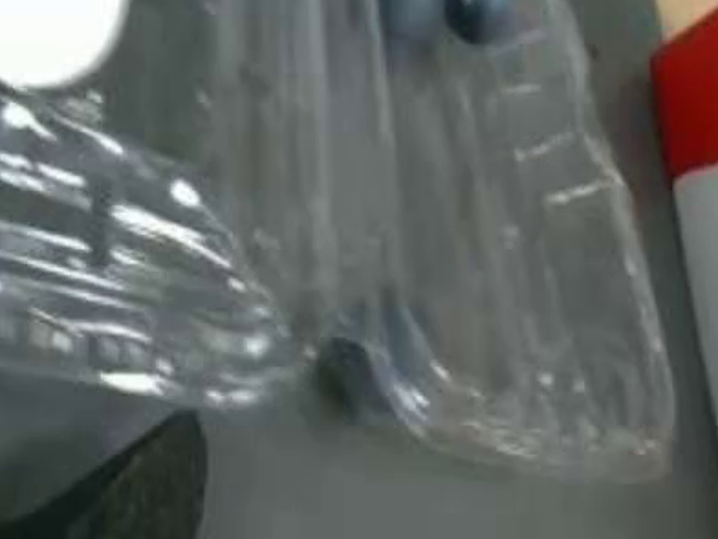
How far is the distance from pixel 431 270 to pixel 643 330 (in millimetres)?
122

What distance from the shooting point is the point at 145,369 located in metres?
0.13

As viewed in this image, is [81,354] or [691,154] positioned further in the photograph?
[691,154]

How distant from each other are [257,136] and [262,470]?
5.0 centimetres

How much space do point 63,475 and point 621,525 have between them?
0.529 feet

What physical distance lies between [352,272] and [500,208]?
71 millimetres

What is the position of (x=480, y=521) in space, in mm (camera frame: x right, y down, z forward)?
(26, 39, 182)

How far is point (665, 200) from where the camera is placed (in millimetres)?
384

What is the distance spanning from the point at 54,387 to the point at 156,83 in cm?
4.8

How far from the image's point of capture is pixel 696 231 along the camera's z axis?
37.7cm

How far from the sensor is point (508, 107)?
0.849 feet

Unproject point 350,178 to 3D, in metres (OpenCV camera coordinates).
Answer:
(-0.001, -0.014, 0.186)

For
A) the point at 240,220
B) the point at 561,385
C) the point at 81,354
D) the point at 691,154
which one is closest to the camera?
the point at 81,354

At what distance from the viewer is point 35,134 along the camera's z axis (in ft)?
0.43

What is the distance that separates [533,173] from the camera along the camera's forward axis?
25.7 cm

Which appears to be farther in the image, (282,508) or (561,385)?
(561,385)

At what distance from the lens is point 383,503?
162 mm

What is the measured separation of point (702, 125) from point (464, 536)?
0.900 ft

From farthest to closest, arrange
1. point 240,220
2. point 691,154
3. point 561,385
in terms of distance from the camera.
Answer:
point 691,154, point 561,385, point 240,220

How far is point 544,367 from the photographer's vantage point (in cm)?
22.3

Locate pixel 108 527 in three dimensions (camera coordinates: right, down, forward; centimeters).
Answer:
(-2.4, 1.9, 9.0)

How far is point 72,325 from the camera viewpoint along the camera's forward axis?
126mm
